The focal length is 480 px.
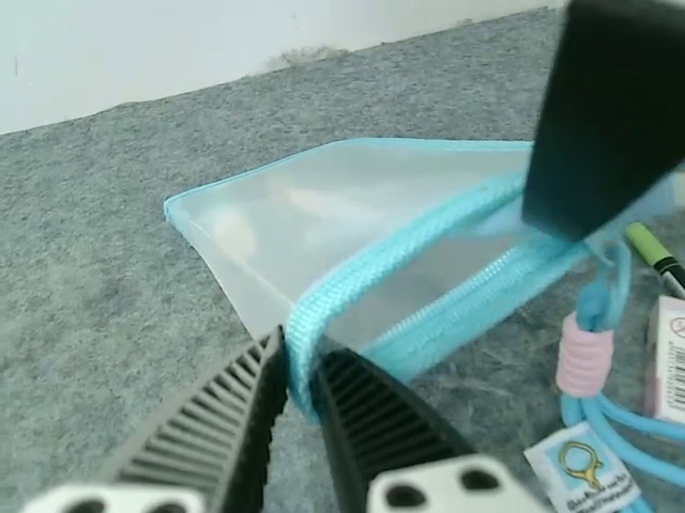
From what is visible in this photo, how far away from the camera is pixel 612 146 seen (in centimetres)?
8.0

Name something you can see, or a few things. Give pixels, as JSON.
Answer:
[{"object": "blue cord", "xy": [612, 285]}, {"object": "see-through pouch", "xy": [352, 213]}]

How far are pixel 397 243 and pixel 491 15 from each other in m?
0.379

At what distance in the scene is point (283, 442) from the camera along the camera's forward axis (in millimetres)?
191

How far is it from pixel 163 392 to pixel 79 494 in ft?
0.484

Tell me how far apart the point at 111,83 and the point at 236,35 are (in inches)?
4.19

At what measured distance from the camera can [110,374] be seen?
0.731 feet

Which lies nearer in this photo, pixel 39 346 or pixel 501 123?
pixel 39 346

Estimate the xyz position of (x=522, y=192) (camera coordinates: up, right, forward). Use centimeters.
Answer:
(1.6, 4.3, 11.4)

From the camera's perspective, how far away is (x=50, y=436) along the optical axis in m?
0.207

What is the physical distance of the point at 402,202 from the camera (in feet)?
0.820

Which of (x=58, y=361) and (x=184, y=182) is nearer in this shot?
(x=58, y=361)

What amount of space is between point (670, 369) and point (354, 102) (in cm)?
25.8

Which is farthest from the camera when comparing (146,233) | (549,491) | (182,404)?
(146,233)

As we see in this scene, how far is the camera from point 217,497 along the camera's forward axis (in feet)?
0.234

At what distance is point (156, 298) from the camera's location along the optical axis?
0.249 metres

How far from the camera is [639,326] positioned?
0.201m

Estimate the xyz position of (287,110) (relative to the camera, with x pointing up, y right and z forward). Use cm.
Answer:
(11.0, -4.0, 35.8)
